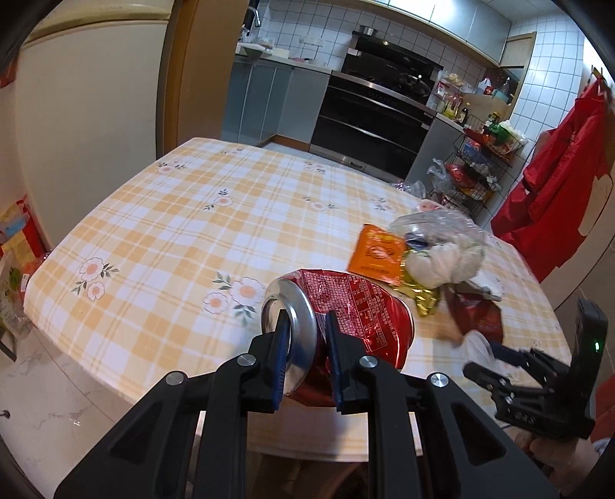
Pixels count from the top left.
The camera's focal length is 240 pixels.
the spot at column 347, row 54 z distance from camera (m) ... 1.62
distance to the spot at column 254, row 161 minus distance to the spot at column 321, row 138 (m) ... -1.38
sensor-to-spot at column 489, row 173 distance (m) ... 1.09
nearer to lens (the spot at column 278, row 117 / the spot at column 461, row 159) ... spot at column 461, row 159
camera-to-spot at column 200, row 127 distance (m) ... 0.75
